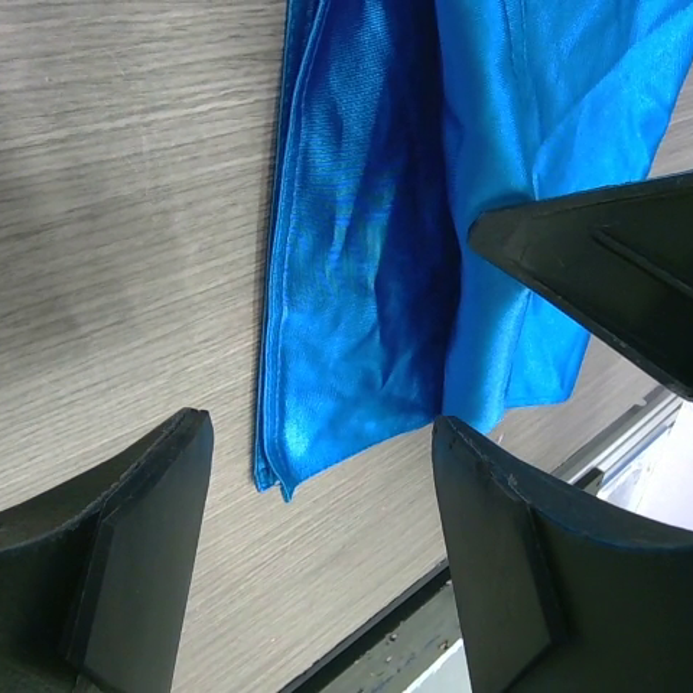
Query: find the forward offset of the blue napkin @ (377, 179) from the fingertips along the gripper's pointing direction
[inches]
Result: 3.9
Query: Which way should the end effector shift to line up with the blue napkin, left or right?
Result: right
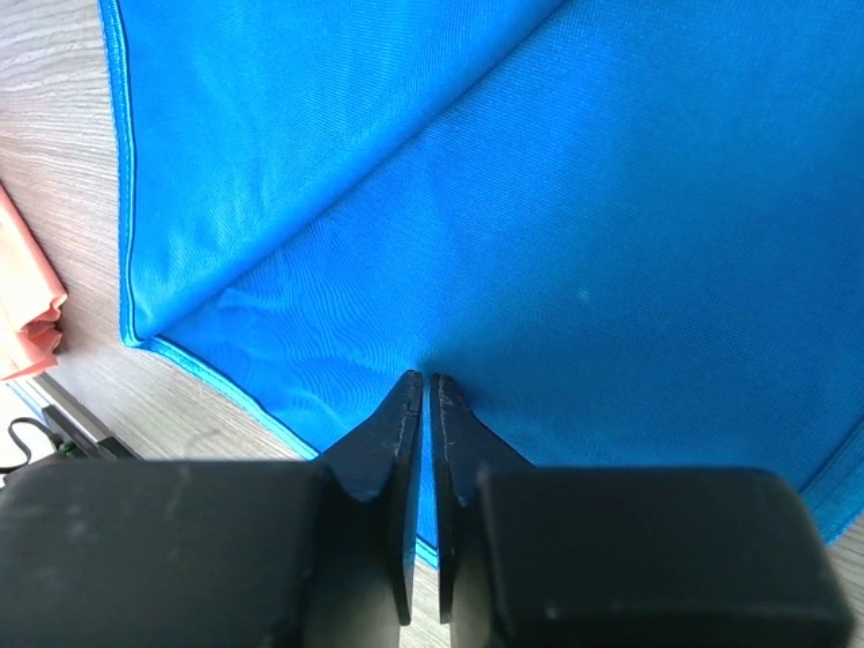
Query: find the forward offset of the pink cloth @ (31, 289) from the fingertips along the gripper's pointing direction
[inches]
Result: 6.5
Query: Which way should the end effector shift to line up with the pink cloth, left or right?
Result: left
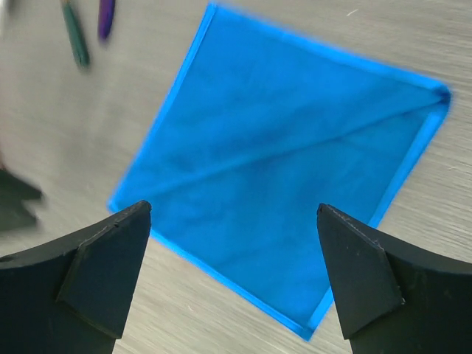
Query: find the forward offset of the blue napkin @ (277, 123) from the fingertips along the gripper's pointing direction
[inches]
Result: 5.3
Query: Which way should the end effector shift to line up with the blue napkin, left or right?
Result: right
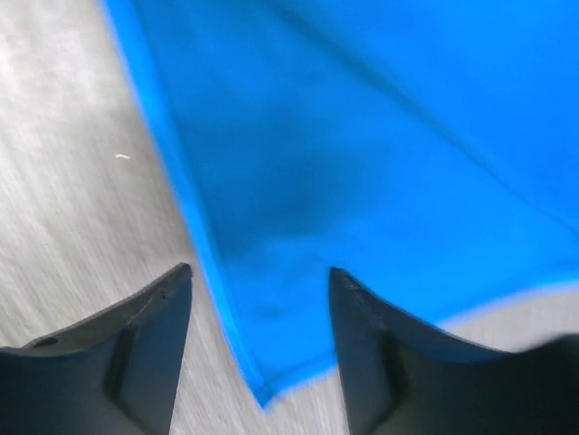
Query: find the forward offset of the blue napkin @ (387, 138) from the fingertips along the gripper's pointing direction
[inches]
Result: 2.3
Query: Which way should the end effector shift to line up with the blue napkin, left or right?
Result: right
